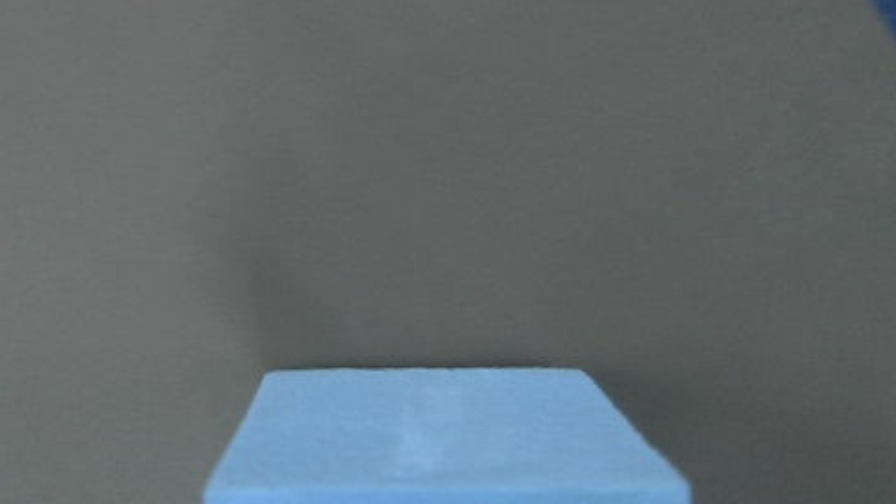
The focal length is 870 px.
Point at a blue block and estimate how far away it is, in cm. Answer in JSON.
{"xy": [363, 480], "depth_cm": 11.9}
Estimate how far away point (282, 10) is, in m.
0.17
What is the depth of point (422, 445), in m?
0.13
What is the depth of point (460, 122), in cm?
17.6
